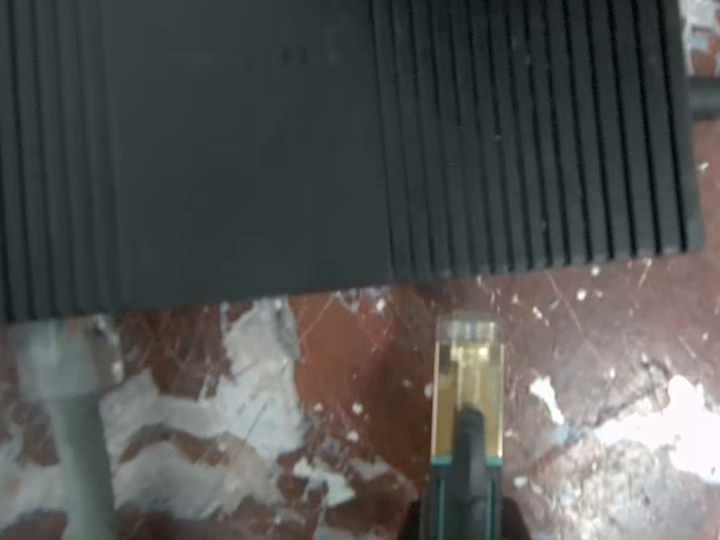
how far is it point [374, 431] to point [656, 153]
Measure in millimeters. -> 72 millimeters
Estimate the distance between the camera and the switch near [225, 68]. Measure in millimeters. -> 80 millimeters
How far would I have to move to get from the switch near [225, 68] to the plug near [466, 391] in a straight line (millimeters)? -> 61 millimeters
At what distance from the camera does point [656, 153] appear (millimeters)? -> 70 millimeters
